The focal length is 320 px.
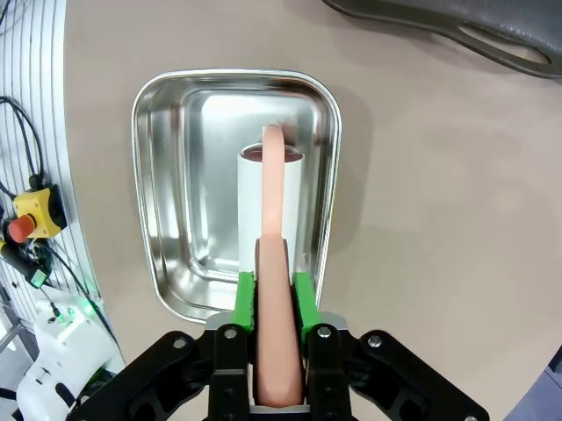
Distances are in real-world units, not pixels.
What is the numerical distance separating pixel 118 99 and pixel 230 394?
0.800ft

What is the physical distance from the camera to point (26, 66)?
0.362 m

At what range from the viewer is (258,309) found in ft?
0.411

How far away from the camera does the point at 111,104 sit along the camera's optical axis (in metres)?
0.232

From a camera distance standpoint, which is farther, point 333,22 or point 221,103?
point 221,103

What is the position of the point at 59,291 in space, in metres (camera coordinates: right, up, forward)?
(-0.458, -0.156, 0.534)

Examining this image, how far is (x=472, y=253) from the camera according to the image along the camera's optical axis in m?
0.244

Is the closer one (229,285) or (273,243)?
(273,243)

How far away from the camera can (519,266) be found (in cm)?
24.2

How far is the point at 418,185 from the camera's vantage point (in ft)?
0.749

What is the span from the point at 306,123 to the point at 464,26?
14.1 centimetres

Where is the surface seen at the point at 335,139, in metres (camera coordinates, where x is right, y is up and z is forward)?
(0.030, 0.042, 0.170)

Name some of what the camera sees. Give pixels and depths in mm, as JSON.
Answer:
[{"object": "salmon-pink handle", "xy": [273, 219], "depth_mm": 171}]

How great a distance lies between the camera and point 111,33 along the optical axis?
0.207 meters

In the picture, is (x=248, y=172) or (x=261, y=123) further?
(x=261, y=123)

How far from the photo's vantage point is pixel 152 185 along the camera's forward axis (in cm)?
21.1

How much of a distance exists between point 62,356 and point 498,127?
2.316 feet

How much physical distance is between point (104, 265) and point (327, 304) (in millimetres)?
234
